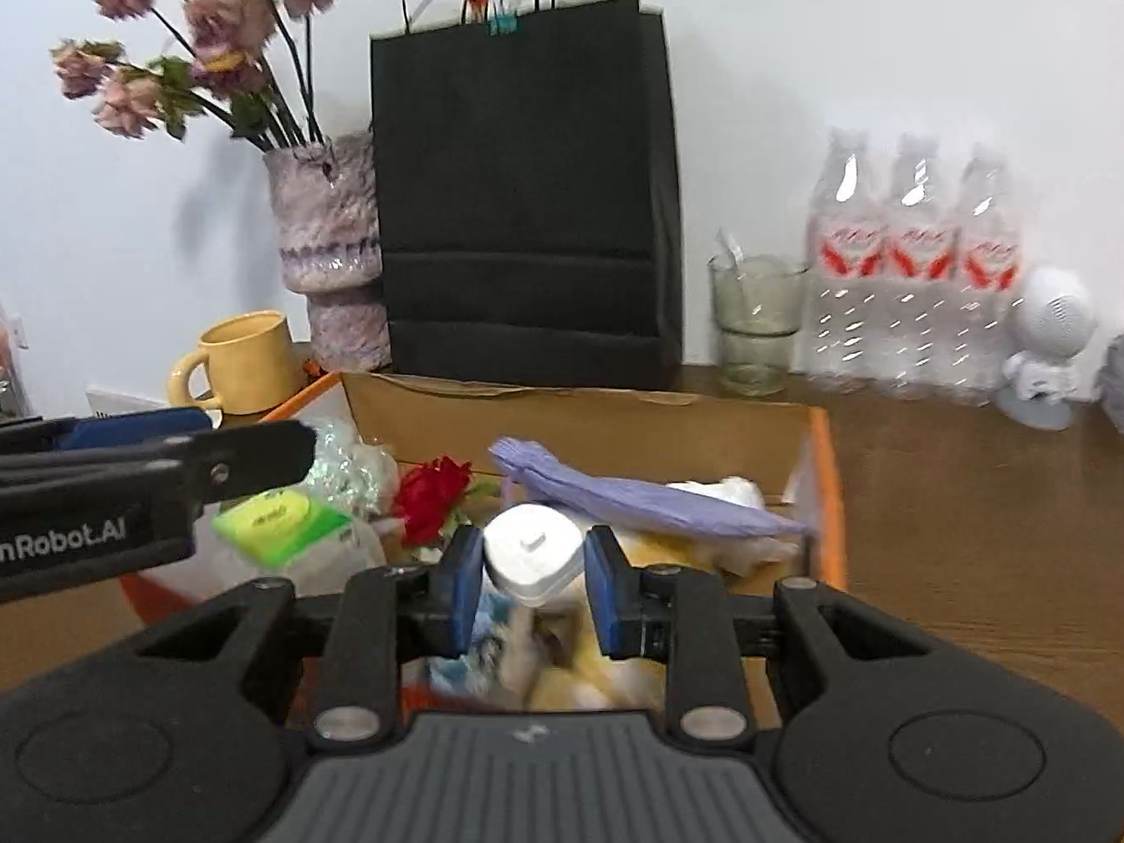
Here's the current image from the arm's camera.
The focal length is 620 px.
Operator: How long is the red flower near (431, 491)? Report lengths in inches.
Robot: 2.0 in.
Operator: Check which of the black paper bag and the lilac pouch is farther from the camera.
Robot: The black paper bag.
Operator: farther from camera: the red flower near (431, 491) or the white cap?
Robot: The red flower.
